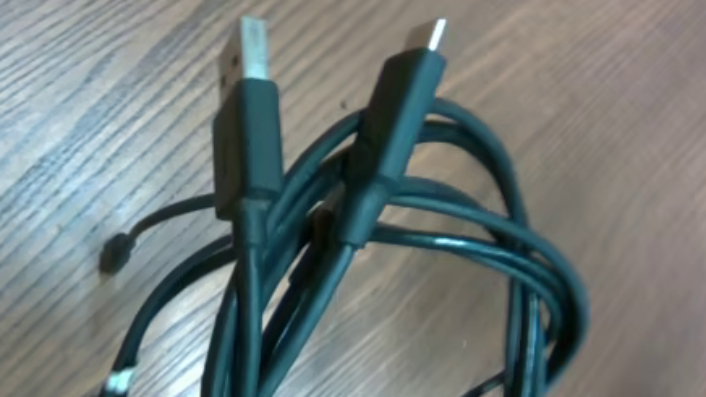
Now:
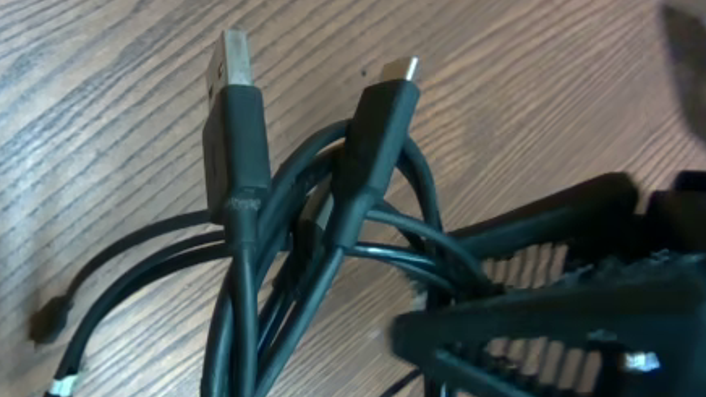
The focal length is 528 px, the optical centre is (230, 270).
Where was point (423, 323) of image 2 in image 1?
moved
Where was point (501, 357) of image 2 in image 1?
moved
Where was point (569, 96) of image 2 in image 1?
[593, 94]
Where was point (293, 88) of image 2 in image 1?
hidden
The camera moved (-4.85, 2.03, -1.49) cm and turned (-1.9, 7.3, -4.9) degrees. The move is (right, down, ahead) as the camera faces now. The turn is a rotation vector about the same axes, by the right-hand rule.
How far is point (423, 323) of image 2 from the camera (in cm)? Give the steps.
Same point in image 1: it moved, so can't triangulate
Depth ~ 16.4 cm
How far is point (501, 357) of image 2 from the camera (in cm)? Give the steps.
Same point in image 1: it moved, so can't triangulate
Depth ~ 16.0 cm
